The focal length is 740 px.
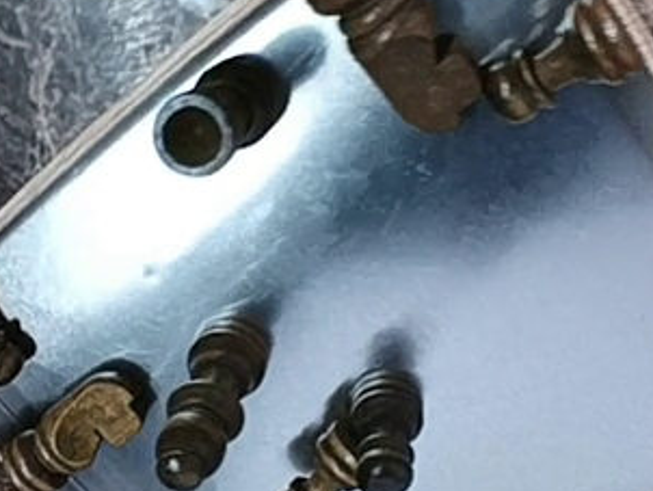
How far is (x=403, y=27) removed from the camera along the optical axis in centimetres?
11.5

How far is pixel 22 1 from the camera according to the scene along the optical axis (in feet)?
0.441

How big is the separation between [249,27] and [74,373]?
9.2 centimetres

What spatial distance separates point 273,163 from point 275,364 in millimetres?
46

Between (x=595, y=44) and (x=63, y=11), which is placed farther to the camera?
(x=63, y=11)

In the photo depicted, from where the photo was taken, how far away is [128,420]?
161 mm

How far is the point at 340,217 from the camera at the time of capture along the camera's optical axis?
0.480 ft

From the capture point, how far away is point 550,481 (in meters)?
0.168

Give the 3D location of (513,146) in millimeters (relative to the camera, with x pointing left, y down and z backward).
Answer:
(-36, -19, -137)

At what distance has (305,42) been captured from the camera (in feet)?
0.435

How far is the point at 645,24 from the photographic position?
0.126 meters

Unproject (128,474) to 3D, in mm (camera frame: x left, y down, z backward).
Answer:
(50, 59, -179)

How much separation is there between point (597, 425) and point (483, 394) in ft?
0.095

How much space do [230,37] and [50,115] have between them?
0.042 metres

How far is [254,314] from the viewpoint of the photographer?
15.7 cm

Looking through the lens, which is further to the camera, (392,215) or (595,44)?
(392,215)

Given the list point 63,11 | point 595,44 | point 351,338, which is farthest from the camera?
point 351,338

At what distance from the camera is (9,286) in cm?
16.0

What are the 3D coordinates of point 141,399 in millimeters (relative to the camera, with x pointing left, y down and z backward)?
(43, 36, -166)

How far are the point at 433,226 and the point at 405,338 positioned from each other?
0.026 m

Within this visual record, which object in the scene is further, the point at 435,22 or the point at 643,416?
the point at 643,416

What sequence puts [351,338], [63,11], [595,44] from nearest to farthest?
[595,44], [63,11], [351,338]
